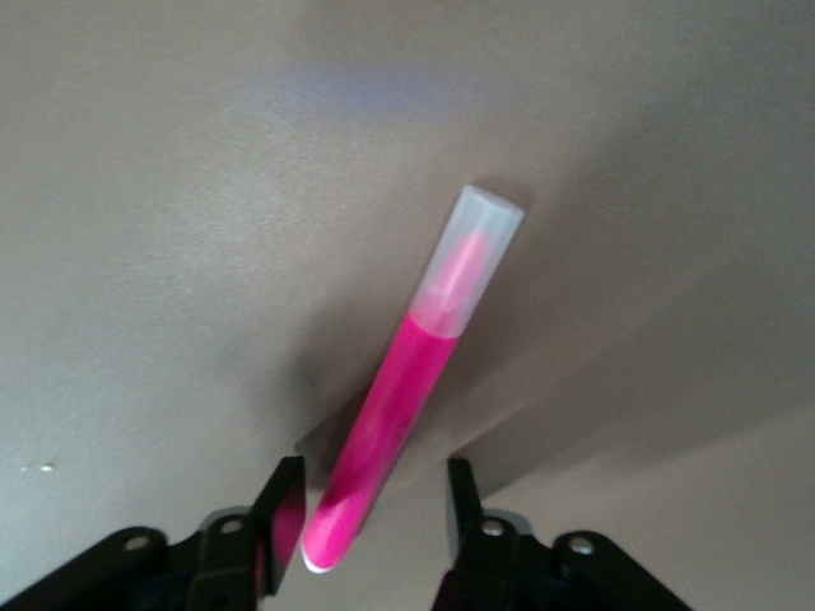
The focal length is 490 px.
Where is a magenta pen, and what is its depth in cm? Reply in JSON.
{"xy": [396, 415], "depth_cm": 14.0}
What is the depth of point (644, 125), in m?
0.113
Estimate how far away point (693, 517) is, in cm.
15.5
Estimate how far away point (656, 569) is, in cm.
16.5
